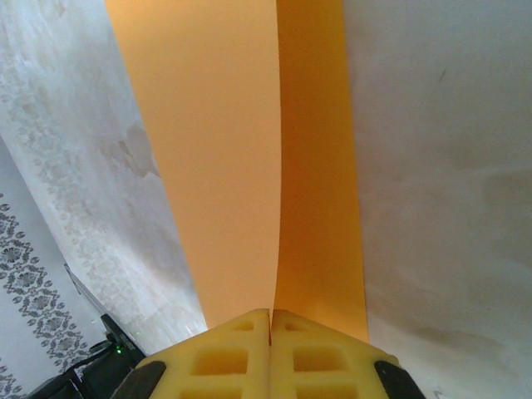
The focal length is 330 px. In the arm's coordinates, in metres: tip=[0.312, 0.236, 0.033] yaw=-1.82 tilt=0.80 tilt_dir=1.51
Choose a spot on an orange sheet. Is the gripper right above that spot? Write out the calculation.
Orange sheet: pixel (202, 58)
Spot straight below the gripper: (313, 287)
Offset right in the image ~ -0.048 m
Offset up in the image ~ 0.063 m
Image right, in the arm's axes = (cos(yaw), sin(yaw)) = (cos(-1.82), sin(-1.82)) = (-0.247, -0.969)
Image up, in the arm's axes = (-sin(yaw), cos(yaw)) = (0.969, -0.247)
Move = offset right * image right + offset up * image up = -0.048 * (-0.247, -0.969) + 0.063 * (0.969, -0.247) = (0.073, 0.031) m
New position = tip + move = (0.312, 0.236) + (0.073, 0.031) = (0.385, 0.267) m
Length of the move = sqrt(0.073**2 + 0.031**2) = 0.079 m
Lined up (within 0.02 m)? 0.079 >= 0.02, so no
